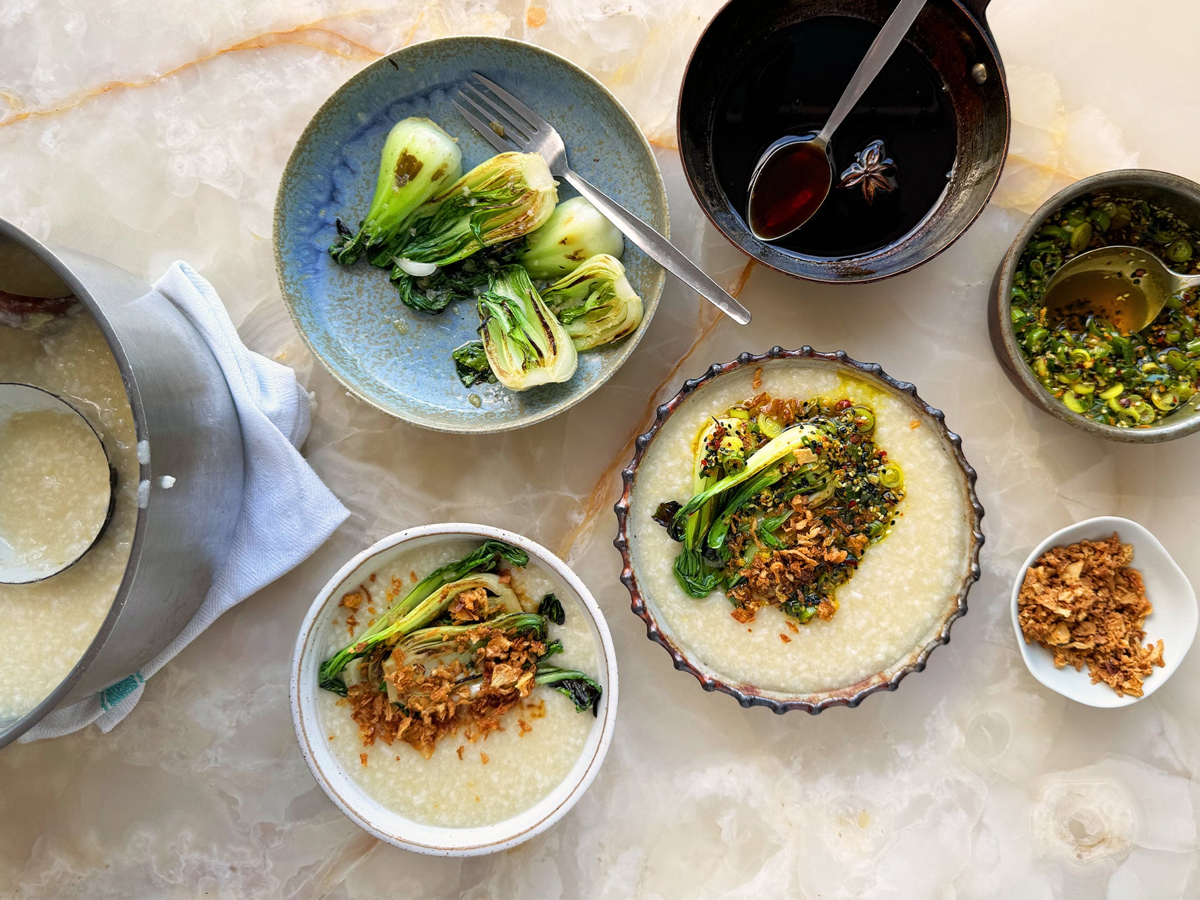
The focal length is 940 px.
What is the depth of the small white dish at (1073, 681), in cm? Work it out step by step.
Opposite edges: (1104, 516), (1104, 707)
Physical size ≈ 10.7 cm
Apparent size = 707 − 516 = 191 px
Depth = focal length × physical size / apparent size = 940 × 10.7 / 191 = 52.7 cm
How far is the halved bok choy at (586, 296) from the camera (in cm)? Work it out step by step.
Opposite edges: (584, 260), (631, 332)
Physical size ≈ 4.7 cm
Apparent size = √((631 − 584)² + (332 − 260)²) = 86 px
Depth = focal length × physical size / apparent size = 940 × 4.7 / 86 = 51.4 cm
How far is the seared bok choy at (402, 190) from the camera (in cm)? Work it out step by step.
Opposite edges: (329, 251), (446, 133)
Physical size ≈ 9.0 cm
Apparent size = √((446 − 329)² + (251 − 133)²) = 166 px
Depth = focal length × physical size / apparent size = 940 × 9.0 / 166 = 51.0 cm
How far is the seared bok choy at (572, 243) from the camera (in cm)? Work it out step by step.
Opposite edges: (520, 262), (616, 227)
Physical size ≈ 5.6 cm
Apparent size = √((616 − 520)² + (262 − 227)²) = 102 px
Depth = focal length × physical size / apparent size = 940 × 5.6 / 102 = 51.6 cm
